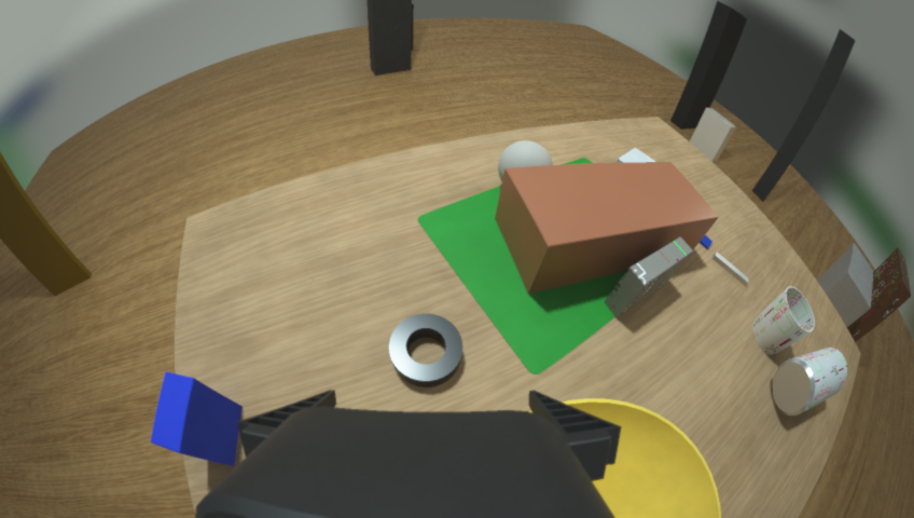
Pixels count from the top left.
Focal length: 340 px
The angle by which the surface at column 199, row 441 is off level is 90 deg.
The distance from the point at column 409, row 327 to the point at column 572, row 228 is 16 centimeters.
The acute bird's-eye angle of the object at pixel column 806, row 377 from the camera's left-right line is 1 deg.
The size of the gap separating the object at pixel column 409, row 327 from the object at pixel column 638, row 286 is 15 centimeters.
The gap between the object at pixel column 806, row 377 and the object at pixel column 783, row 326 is 2 centimeters.
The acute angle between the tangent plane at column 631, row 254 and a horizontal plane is 90 deg.
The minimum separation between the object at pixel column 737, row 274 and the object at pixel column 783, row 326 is 5 centimeters.
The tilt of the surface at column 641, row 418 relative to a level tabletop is 65 deg.
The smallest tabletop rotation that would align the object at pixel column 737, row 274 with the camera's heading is 52 deg.
